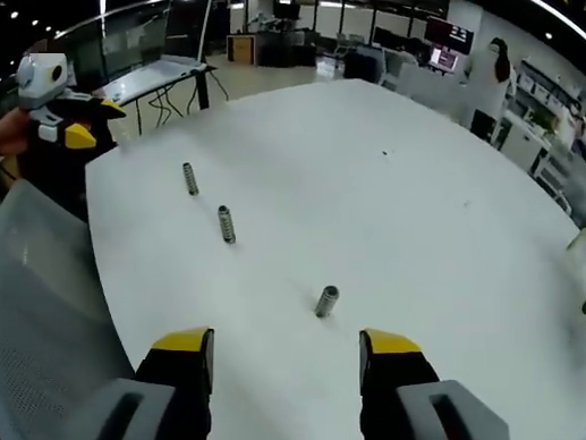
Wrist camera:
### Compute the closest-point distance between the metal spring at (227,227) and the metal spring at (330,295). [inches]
5

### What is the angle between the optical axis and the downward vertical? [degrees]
43

